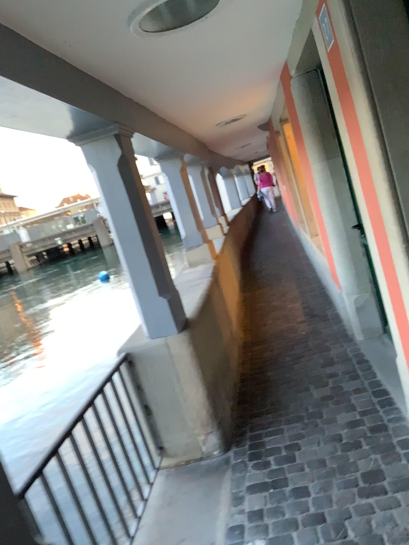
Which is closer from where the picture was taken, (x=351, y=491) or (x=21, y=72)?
(x=21, y=72)

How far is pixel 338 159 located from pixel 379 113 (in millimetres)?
1614

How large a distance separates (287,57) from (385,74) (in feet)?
5.00

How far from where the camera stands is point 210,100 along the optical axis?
3443mm

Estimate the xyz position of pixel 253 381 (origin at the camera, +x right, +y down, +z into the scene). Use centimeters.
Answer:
(37, 84, 331)

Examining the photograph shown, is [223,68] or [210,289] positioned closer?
[223,68]

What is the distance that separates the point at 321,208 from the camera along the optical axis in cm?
342

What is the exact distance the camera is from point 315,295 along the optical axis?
4.72 m

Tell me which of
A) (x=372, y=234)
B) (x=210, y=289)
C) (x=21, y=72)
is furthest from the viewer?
(x=210, y=289)

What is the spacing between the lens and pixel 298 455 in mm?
2328

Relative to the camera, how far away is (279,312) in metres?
4.59

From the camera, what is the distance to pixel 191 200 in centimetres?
458

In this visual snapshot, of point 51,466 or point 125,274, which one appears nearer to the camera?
point 51,466

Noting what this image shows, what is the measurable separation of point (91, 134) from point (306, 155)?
65.7 inches

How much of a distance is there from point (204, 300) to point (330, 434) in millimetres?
1228

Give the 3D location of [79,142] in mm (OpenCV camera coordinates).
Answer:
(-628, -625, 2285)

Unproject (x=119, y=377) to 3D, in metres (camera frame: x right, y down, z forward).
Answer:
(-0.43, 0.57, 2.33)

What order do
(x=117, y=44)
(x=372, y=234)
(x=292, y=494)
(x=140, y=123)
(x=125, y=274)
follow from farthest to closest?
(x=140, y=123) > (x=125, y=274) > (x=292, y=494) > (x=372, y=234) > (x=117, y=44)

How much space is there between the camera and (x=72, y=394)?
194 centimetres

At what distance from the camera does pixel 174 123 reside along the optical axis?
160 inches

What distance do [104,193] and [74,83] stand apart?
736 mm

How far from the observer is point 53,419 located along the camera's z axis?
171cm

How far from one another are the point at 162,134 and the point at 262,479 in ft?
8.52
